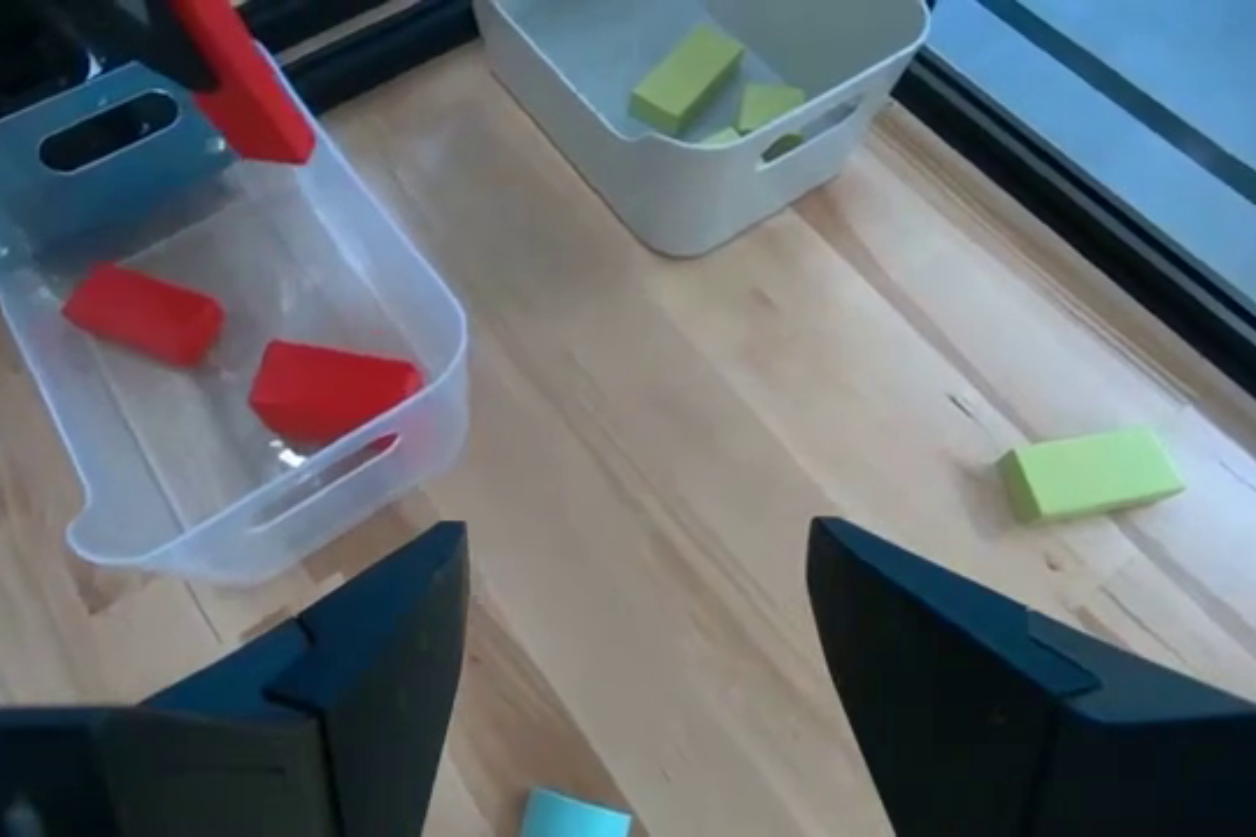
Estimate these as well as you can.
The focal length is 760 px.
Question: If paint floods the photo upward from the bottom, does the red bar block located at (138, 312) stay clear of it longer than the yellow-green block located at (1089, 475)?
Answer: yes

Question: If this image were mirrored top-to-bottom, would the yellow-green block located at (1089, 475) then be to the right or left of the red bar block located at (138, 312)?
Answer: right

Question: Would a block dropped immediately to the image-right of the red bar block located at (138, 312) crowd the space between the red bar block located at (138, 312) and the yellow-green block located at (1089, 475)?
Answer: yes

